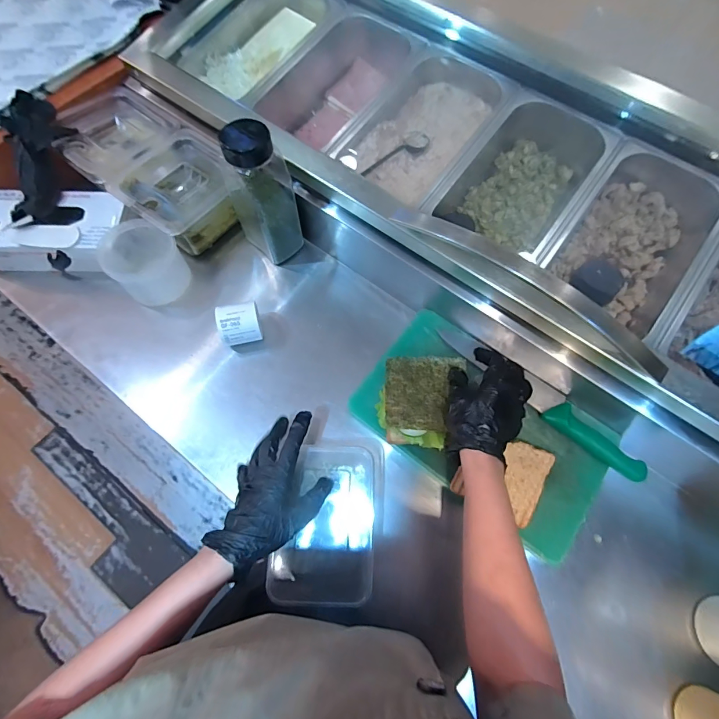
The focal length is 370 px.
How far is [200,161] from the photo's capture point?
0.603m

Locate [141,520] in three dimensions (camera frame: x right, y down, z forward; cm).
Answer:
(-68.5, 50.6, 117.8)

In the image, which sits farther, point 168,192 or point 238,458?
point 168,192

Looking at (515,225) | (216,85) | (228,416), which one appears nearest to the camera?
(228,416)

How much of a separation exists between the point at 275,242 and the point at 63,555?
4.054 feet

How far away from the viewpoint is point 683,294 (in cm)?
48.4

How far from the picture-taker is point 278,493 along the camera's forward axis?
1.277 ft

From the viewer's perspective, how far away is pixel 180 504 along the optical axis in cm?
115.3

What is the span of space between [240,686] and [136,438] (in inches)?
50.82

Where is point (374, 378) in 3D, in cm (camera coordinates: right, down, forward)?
(2.2, 2.8, 53.0)

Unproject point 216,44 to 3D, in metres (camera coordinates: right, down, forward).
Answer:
(-0.263, -0.578, 0.686)

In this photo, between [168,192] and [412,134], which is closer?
[168,192]

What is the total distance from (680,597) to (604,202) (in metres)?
0.590

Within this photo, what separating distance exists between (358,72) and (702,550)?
3.166 ft

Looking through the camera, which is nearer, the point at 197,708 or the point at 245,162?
the point at 197,708

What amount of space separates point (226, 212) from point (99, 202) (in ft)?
0.635

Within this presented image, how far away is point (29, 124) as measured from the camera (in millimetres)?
560

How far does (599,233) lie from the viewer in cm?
58.9

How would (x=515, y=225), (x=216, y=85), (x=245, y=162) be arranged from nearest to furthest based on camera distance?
(x=245, y=162)
(x=515, y=225)
(x=216, y=85)

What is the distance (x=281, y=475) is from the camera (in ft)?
1.321

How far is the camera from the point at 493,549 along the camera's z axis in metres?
0.342

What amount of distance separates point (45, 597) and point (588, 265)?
162.0cm

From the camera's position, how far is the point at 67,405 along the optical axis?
131.6 cm
